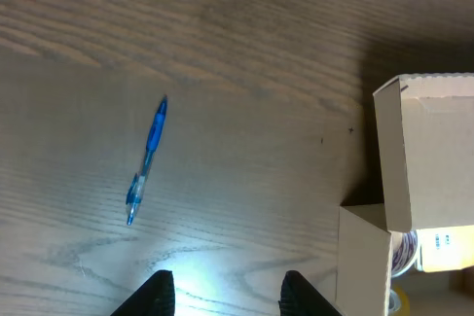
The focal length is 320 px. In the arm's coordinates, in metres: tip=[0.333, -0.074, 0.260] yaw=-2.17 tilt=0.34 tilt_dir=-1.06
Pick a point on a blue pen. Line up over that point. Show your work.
Blue pen: pixel (137, 188)
Going straight down, the gripper lands at: (186, 168)
Gap right in the image ≈ -0.054 m
Gap up in the image ≈ -0.021 m
Image right, in the arm's axes = (cos(yaw), sin(yaw)) = (cos(-2.17), sin(-2.17)) = (-0.564, -0.826)
Image up, in the arm's axes = (-sin(yaw), cos(yaw)) = (0.826, -0.564)
Move = gap right · image right + gap up · image up = -0.054 · (-0.564, -0.826) + (-0.021) · (0.826, -0.564) = (0.013, 0.056) m
Target = tip + move = (0.333, -0.074) + (0.013, 0.056) = (0.346, -0.018) m
Length of the move = √(0.013² + 0.056²) = 0.057 m
Already lined up (within 0.02 m)? 0.057 ≥ 0.02, so no
